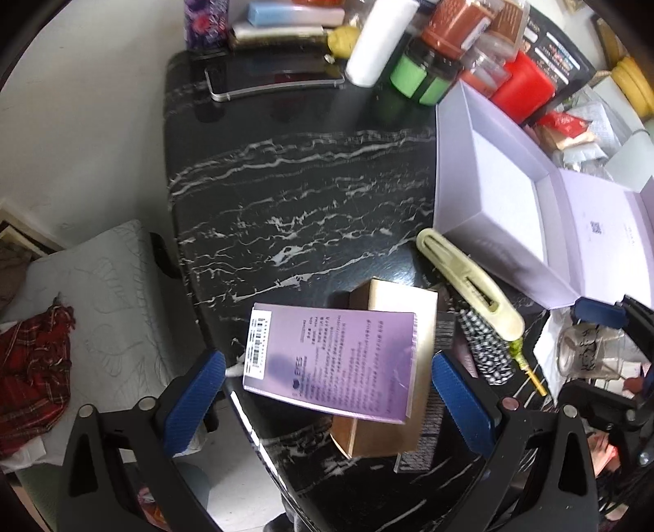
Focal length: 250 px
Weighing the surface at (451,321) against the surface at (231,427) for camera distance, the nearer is the surface at (451,321).
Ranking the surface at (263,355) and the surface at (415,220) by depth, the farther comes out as the surface at (415,220).
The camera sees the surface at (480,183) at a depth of 5.8 in.
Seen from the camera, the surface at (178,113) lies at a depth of 6.5 in.
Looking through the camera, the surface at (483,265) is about 8.0 in away.
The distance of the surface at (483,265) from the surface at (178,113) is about 12.6 in.
